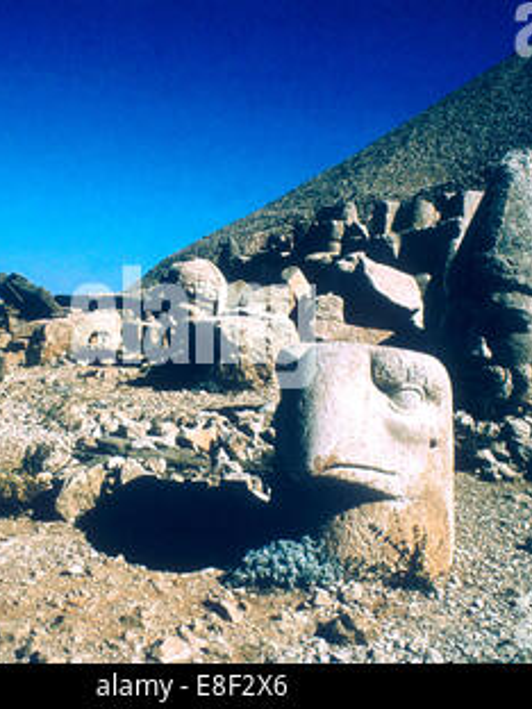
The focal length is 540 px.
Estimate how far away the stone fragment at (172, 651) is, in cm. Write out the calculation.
Endpoints: (151, 651), (193, 650)
Physical size ≈ 22.7 cm
Apparent size = √((193 - 151)² + (651 - 650)²) = 42 px
Depth = focal length × physical size / apparent size = 540 × 22.7 / 42 = 291.9 cm
